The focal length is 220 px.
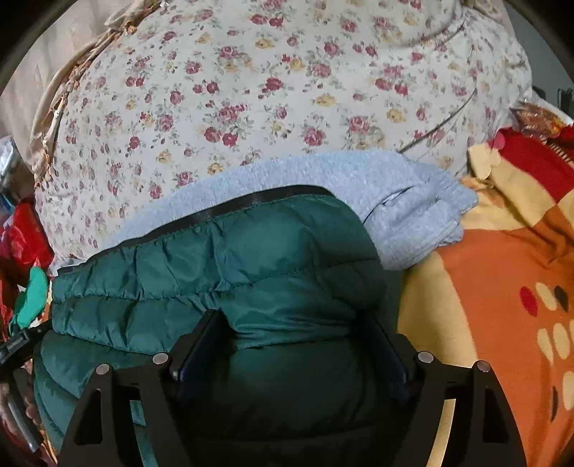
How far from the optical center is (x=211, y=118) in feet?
0.861

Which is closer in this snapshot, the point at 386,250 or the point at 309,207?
the point at 309,207

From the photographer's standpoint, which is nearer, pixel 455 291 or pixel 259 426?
pixel 259 426

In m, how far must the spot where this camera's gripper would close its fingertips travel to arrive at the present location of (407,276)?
0.111

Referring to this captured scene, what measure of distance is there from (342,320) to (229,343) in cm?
5.3

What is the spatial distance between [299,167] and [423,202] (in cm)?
14.4

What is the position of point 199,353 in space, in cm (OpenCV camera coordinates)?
(-3.6, 4.0, 7.8)

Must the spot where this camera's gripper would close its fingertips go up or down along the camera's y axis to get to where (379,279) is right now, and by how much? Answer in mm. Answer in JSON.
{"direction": "up", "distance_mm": 24}

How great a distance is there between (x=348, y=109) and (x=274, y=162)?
0.416ft

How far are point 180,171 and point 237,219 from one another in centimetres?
24.5

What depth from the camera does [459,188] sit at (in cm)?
17.6

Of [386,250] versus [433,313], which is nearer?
[433,313]

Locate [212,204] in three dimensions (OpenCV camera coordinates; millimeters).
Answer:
(-94, -62, 258)

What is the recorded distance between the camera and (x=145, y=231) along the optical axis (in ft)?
0.936

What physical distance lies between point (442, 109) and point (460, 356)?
31.6cm

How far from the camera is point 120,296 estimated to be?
130 millimetres

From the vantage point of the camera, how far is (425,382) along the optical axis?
2.15 inches

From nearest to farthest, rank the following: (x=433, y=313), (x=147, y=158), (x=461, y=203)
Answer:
(x=433, y=313) < (x=461, y=203) < (x=147, y=158)

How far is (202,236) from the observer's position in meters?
0.124

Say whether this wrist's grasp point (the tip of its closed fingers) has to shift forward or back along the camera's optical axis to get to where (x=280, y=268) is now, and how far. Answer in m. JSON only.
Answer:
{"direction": "back", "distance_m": 0.032}

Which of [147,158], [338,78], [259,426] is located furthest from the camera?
[147,158]

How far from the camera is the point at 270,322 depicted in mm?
90

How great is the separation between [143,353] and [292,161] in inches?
9.76

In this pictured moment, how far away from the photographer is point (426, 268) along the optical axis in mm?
170

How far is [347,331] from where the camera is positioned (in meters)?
0.095

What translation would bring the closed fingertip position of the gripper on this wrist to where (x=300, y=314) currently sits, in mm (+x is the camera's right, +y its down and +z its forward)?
(4, -12, -41)

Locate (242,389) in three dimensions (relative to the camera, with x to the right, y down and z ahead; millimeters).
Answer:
(-19, 54, 75)
